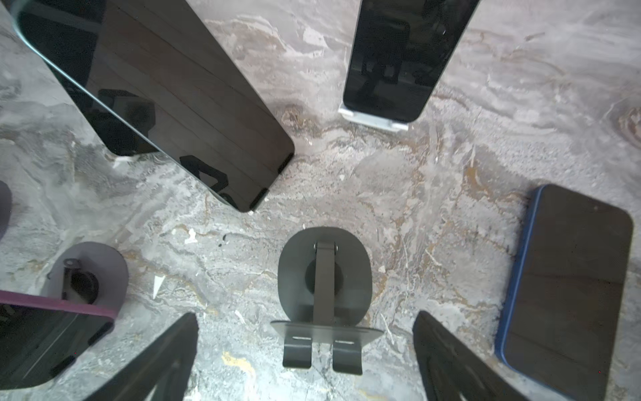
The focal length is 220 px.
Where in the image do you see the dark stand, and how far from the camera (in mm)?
(324,264), 183 mm

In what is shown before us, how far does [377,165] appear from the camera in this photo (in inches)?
8.64

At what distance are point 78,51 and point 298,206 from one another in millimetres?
166

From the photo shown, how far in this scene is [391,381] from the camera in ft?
0.58

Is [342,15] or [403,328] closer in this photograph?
[403,328]

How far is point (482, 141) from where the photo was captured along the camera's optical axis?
217 mm

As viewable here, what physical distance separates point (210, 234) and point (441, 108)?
25.9 centimetres

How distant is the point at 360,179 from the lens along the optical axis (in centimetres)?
21.7

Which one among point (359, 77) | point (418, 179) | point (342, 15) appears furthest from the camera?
point (342, 15)

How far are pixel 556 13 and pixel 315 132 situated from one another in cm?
29.2

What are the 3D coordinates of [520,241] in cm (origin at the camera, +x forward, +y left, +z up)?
(19.2, -18.6, -3.7)

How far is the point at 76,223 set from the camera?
22.8 centimetres

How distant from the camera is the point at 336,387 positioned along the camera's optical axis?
17.9cm

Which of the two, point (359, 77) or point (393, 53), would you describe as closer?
point (393, 53)

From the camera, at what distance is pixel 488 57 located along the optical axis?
238 mm

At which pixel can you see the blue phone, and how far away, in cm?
[565, 288], 17.8 cm

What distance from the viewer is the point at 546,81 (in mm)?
227

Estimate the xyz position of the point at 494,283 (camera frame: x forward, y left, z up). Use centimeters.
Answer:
(18.9, -16.1, -6.9)

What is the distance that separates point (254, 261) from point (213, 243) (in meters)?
0.04
